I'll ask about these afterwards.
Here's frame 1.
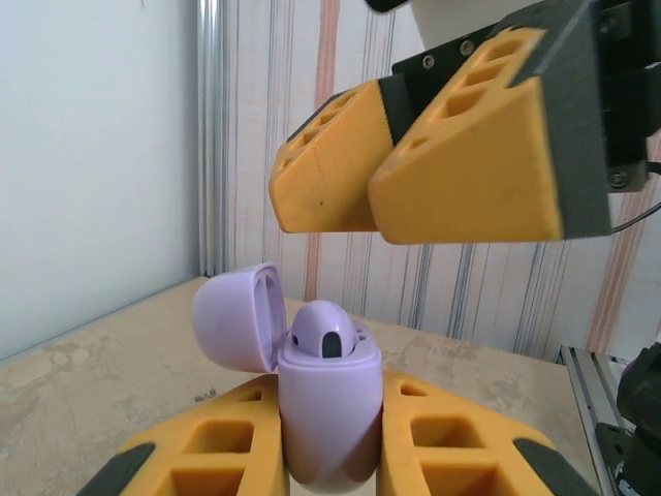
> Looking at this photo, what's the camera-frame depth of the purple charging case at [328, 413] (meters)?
0.070 m
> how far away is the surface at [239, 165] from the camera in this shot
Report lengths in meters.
0.858 m
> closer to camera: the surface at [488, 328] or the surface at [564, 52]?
the surface at [564, 52]
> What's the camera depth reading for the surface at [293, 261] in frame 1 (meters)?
0.857 m
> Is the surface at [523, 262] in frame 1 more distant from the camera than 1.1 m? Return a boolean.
false
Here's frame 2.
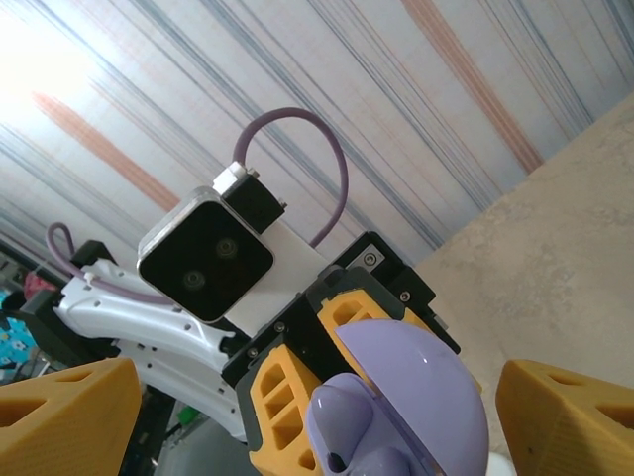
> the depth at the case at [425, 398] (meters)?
0.073 m
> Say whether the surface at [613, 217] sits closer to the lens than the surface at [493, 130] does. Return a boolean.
true
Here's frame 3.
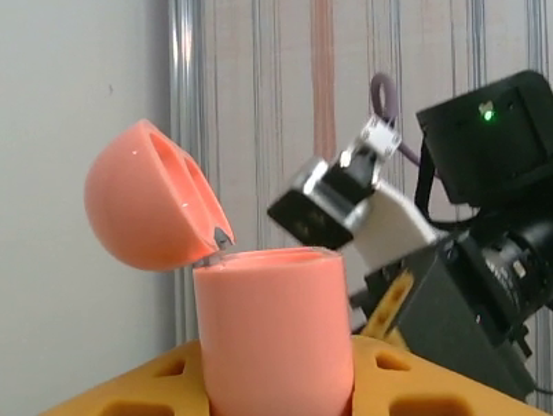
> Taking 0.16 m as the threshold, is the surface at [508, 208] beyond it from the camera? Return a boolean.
true
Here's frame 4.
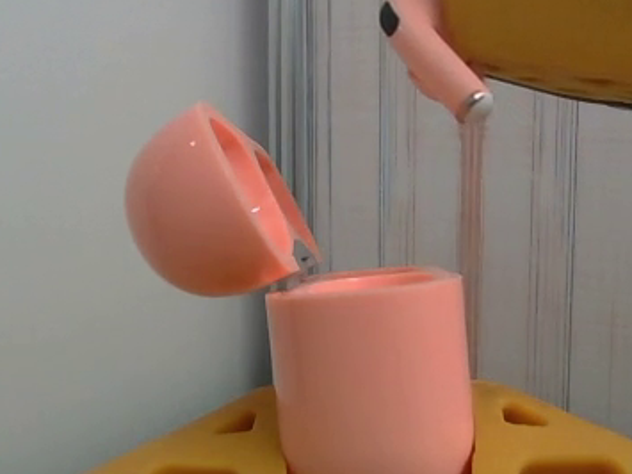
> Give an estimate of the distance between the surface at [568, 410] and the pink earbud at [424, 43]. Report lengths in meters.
0.758 m
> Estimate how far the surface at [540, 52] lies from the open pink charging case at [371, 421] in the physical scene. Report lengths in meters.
0.059 m
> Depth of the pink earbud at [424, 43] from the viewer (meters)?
0.099 m
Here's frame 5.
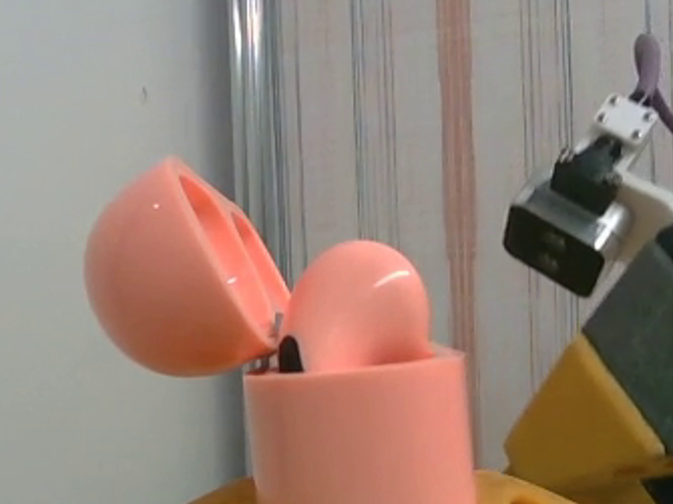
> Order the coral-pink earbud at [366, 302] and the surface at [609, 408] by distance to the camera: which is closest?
the coral-pink earbud at [366, 302]
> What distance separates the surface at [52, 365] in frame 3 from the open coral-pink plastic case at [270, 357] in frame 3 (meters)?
0.799 m
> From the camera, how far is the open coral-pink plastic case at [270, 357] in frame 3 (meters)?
0.068 m
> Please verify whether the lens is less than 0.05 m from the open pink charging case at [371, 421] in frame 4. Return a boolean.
false
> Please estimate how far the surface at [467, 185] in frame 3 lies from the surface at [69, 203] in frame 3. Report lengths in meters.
0.640 m
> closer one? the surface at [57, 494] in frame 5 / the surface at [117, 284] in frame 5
the surface at [117, 284] in frame 5
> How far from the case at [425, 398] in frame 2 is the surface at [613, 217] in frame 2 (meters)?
0.544 m
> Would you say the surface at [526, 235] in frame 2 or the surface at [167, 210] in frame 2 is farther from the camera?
the surface at [167, 210] in frame 2
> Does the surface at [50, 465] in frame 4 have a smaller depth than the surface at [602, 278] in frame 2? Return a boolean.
false
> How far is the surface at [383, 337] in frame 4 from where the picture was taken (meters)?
0.067 m
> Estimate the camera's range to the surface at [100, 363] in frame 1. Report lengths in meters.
0.544 m
